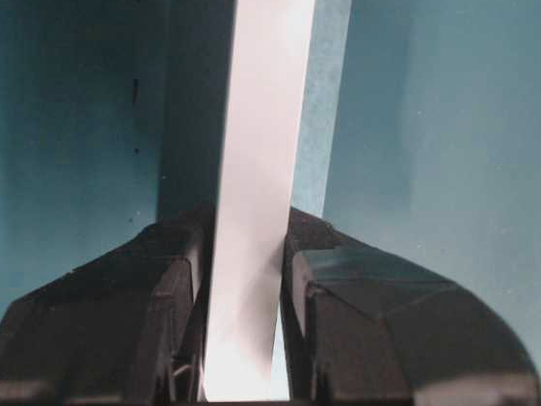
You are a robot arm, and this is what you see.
Relative to the camera, the spot at (417,197) sits at a depth of 0.173 m.
The camera sees the spot at (168,247) at a depth of 0.124 m.
Seen from the camera, the spot at (12,256) lies at a depth of 0.166 m.
Looking through the camera, the spot at (409,148) is about 0.168 m away.
The spot at (30,340) has a depth from the camera of 0.086 m.
